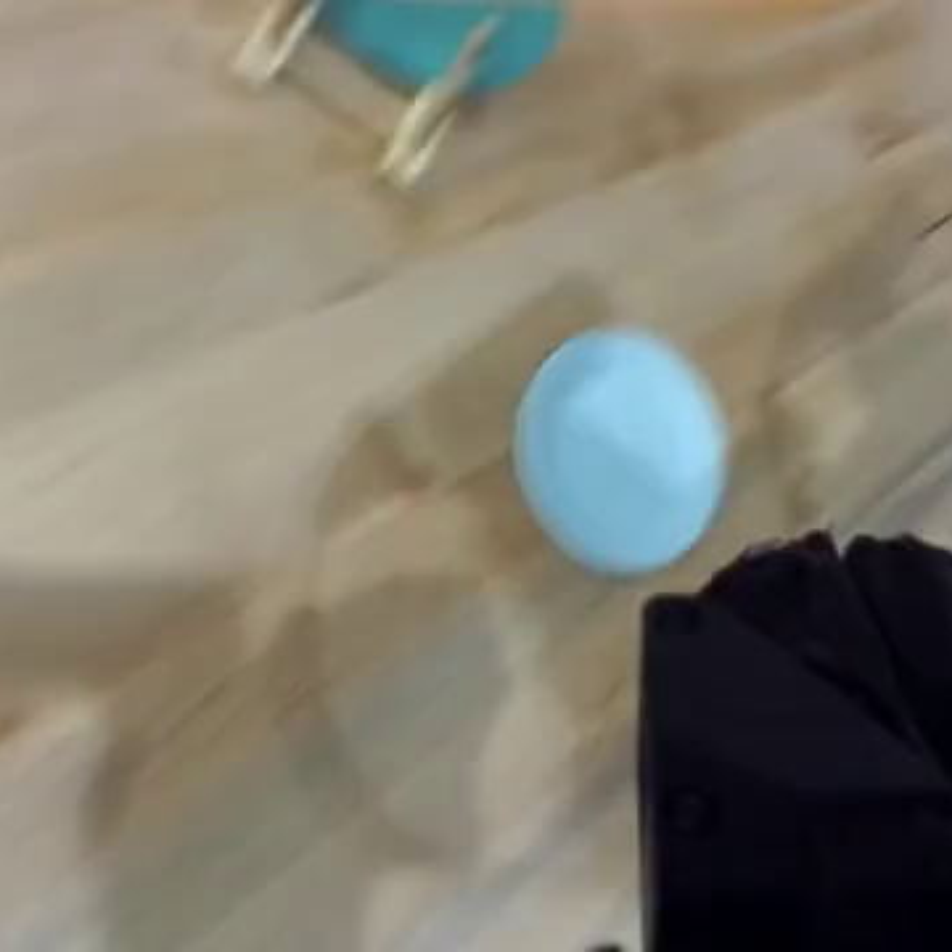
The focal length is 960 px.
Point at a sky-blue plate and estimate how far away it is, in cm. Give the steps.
Location: (617, 419)
Endpoints: (620, 331), (620, 572)
Size in the image = 572 - 331 = 241 px
Physical size ~ 11.8 cm
Depth = focal length * physical size / size in the image = 960 * 11.8 / 241 = 47.0 cm
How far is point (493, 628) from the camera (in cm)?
41.5
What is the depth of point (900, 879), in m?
0.105
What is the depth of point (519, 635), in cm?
42.2
